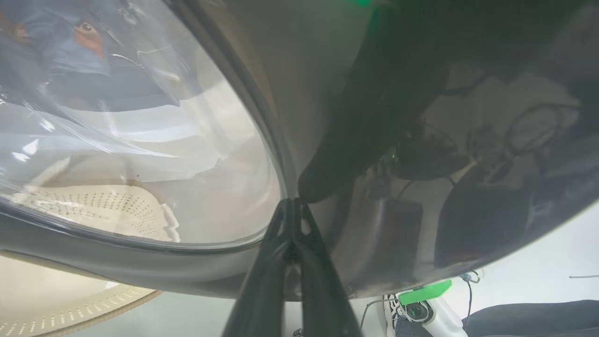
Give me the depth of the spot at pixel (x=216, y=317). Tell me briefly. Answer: 53.9 centimetres from the camera.
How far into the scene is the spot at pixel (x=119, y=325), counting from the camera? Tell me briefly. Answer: Around 42.4 centimetres.
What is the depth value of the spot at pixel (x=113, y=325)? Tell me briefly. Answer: Close to 42.1 centimetres.
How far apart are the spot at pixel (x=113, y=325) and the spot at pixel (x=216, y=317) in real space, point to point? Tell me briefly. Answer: Around 20.8 centimetres.
